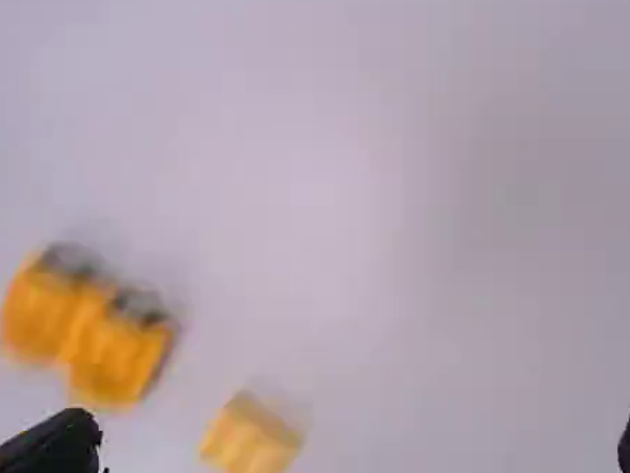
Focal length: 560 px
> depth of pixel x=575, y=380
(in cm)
Somewhere near 28 cm.
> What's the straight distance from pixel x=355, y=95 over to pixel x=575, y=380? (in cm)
19 cm or so.
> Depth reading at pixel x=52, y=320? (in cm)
Roughly 32 cm.
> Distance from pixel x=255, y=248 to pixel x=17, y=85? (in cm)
The distance is about 17 cm.
